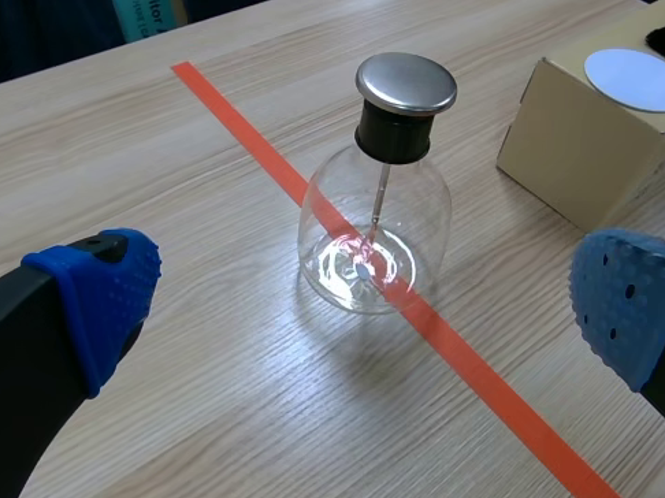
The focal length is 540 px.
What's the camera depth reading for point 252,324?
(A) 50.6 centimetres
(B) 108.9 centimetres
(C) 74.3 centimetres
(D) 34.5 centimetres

(D)

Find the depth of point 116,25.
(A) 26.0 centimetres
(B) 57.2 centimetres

(B)

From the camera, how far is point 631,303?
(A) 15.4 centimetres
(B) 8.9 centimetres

(B)

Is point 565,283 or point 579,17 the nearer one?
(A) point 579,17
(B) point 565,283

(B)

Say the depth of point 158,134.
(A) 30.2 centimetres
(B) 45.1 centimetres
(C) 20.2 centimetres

(B)

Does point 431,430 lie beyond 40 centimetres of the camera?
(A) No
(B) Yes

(A)

